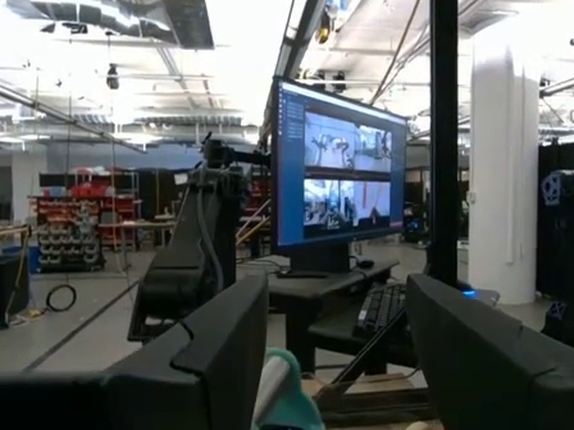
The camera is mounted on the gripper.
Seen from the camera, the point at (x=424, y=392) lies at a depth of 0.7m.
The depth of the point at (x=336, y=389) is 0.7m.
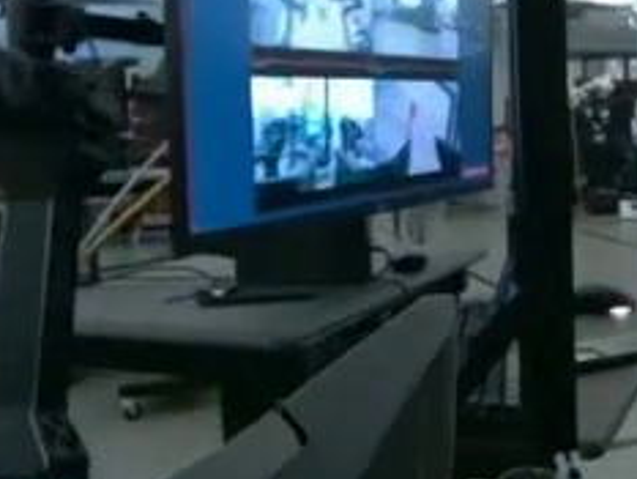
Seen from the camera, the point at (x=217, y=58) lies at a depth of 0.9m.
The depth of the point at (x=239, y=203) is 1.0m.
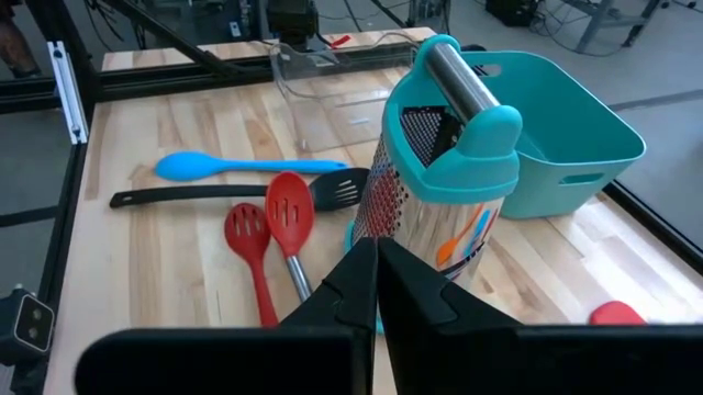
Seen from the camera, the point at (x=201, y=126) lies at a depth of 0.6m.
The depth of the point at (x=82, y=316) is 0.4m.
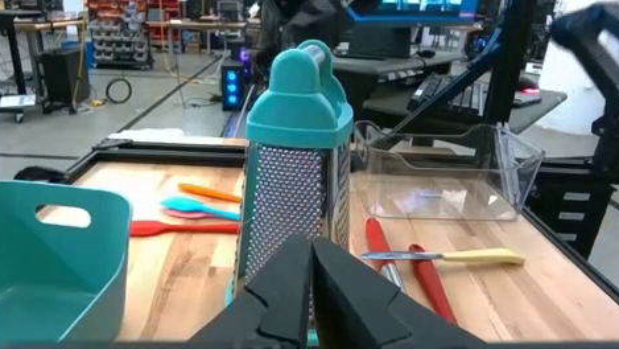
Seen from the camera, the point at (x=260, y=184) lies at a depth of 0.3m.
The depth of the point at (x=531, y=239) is 0.6m.
